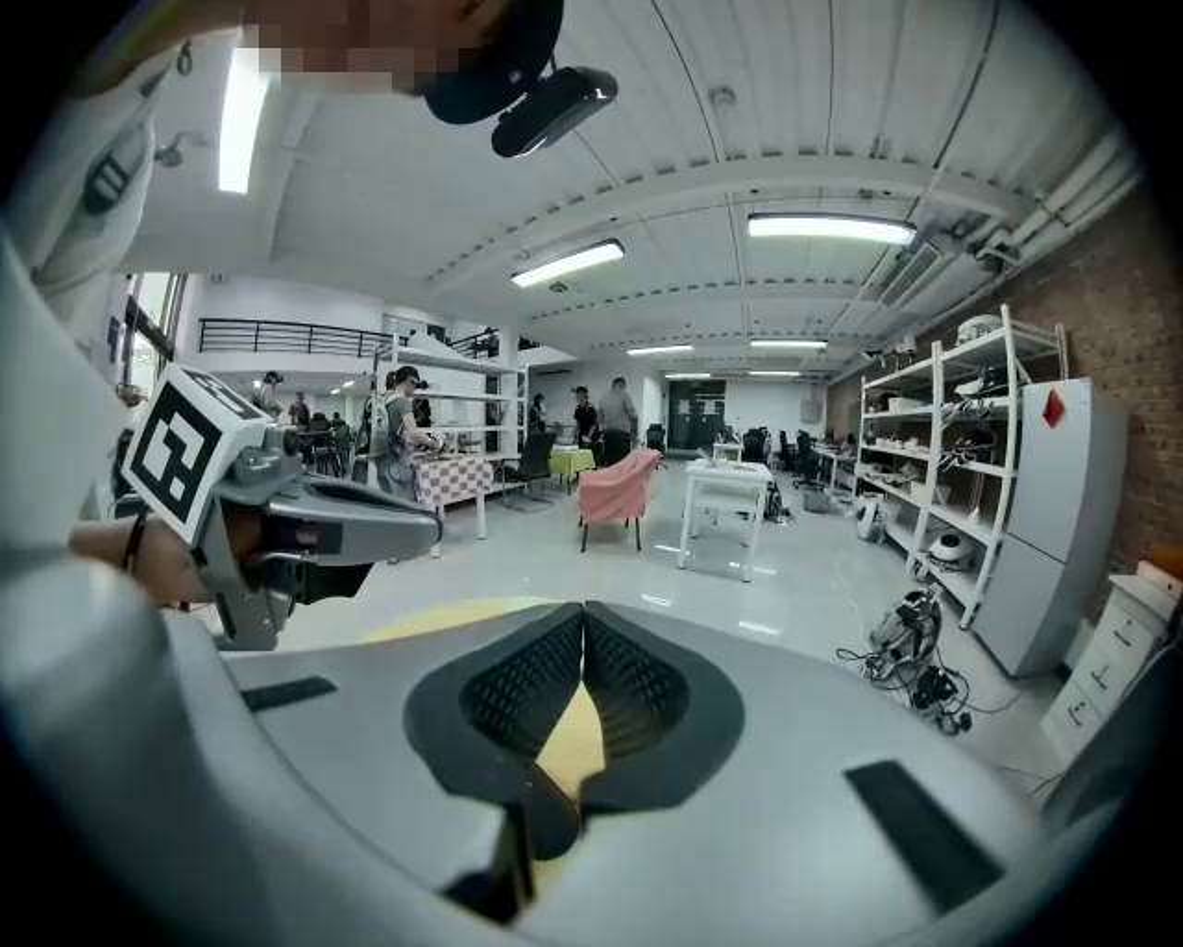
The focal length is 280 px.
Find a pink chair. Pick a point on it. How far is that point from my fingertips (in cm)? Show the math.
Where the fingertips would meet: at (569, 597), depth ≈ 10.7 cm
Pink chair: at (618, 489), depth ≈ 223.9 cm
Ahead = object depth − fingertip depth = 223.9 − 10.7 = 213.2 cm
Right of the fingertips ≈ 26.7 cm
Down from the fingertips ≈ 12.7 cm
Distance = √(ahead² + right² + down²) = √(213.2² + 26.7² + 12.7²) = 215.2 cm
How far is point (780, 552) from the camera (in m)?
2.227
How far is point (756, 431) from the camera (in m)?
5.481
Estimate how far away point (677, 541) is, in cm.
256.6
